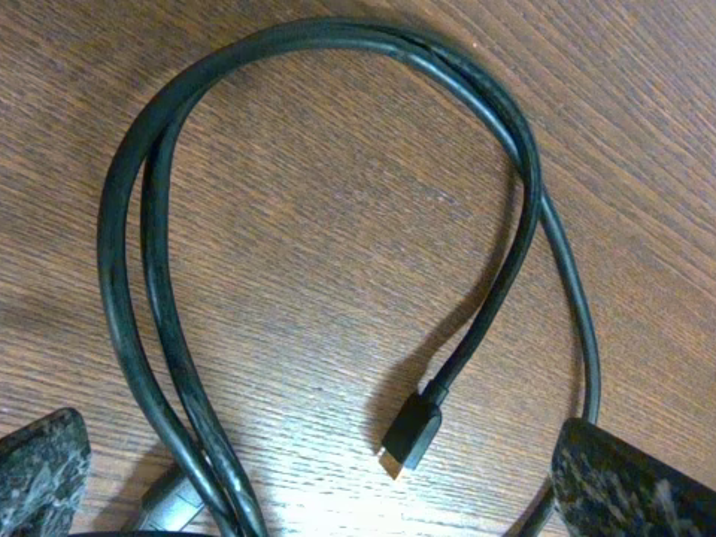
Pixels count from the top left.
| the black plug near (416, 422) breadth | 1.4 cm |
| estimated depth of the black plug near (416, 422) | 16.5 cm |
